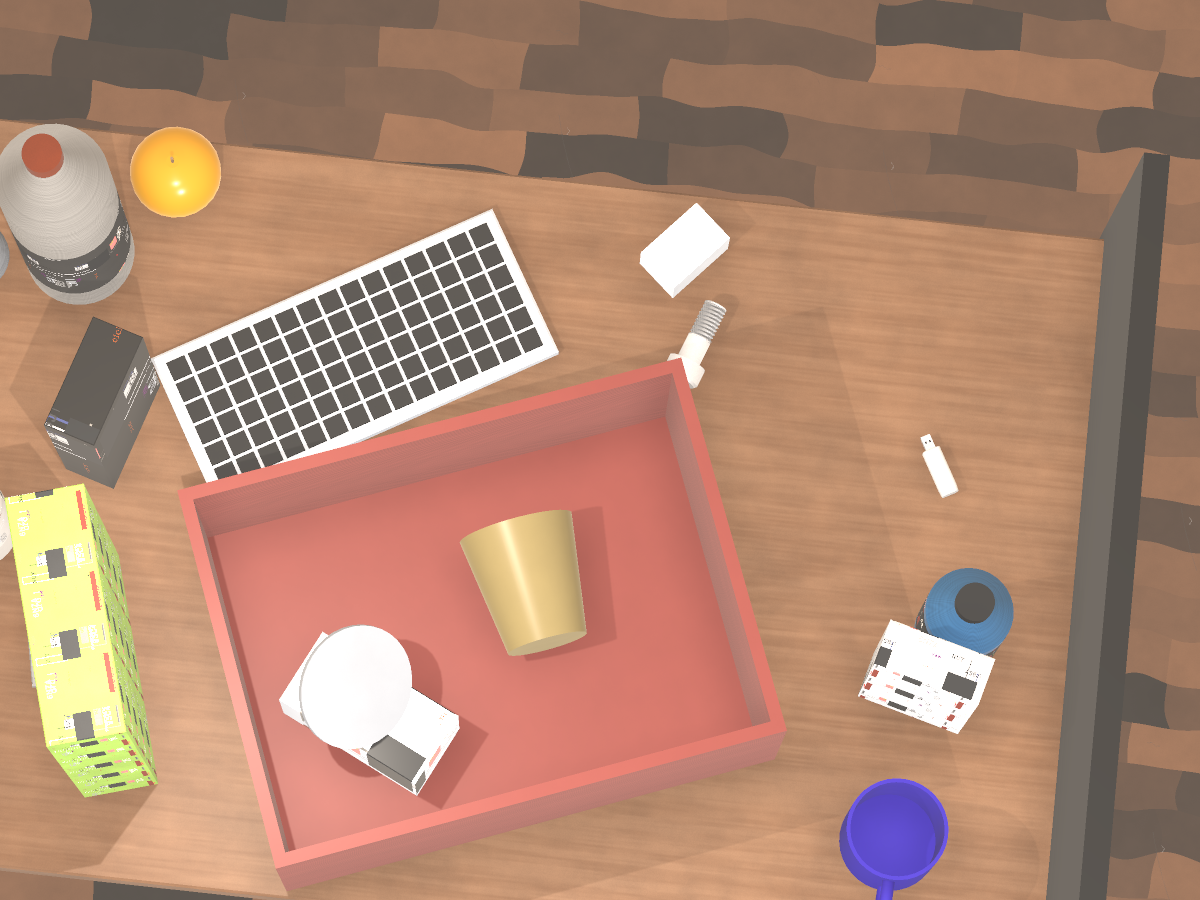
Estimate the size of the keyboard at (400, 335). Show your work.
Real span ≈ 30.0 cm
Edges: (183, 431), (525, 281)
Apparent span = √((525 - 183)² + (431 - 281)²) = 373 px
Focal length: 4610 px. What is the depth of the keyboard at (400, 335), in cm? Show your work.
Depth = focal length · real span / apparent span = 4610 · 30.0 / 373 = 370.8 cm
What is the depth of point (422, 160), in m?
4.533
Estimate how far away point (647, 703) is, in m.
3.670
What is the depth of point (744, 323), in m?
3.735
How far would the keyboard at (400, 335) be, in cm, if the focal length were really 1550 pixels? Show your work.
Depth = focal length · real span / apparent span = 1550 · 30.0 / 373 = 124.7 cm
